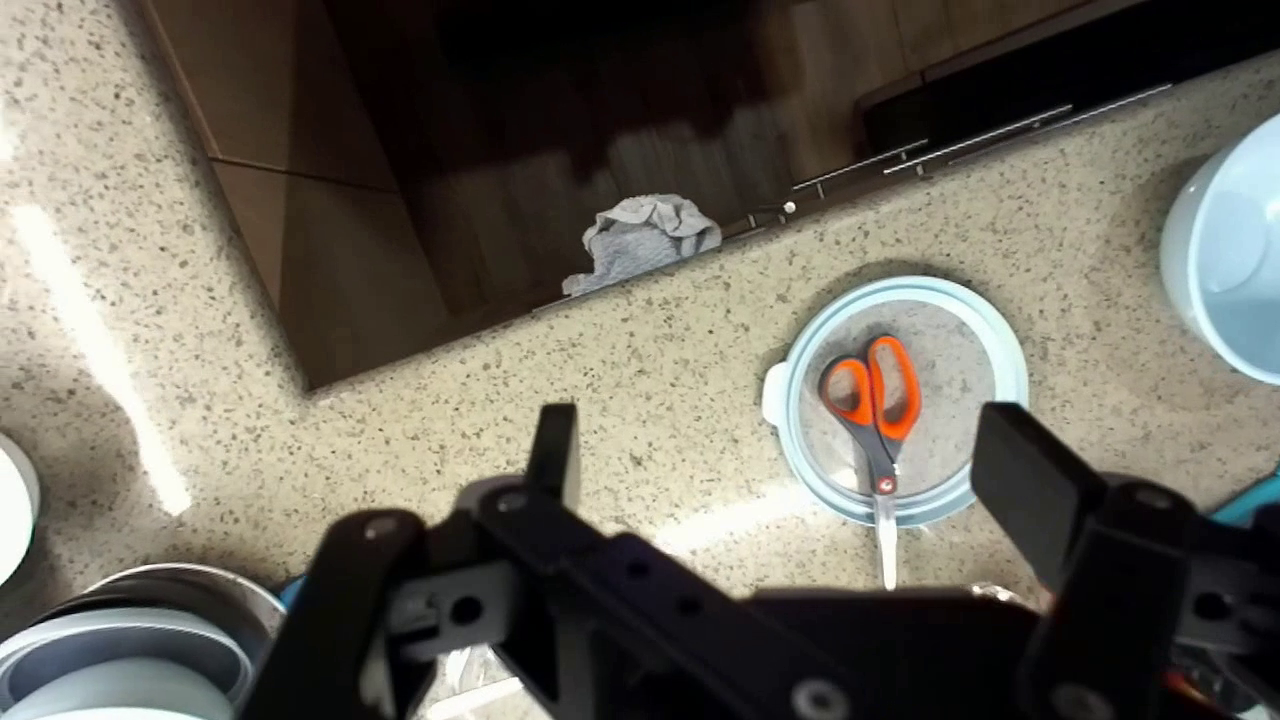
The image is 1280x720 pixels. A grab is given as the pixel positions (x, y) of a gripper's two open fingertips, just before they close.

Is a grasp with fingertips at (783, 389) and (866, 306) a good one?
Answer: No

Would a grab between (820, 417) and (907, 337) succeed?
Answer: Yes

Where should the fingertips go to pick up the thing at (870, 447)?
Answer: [[841, 448], [923, 367]]

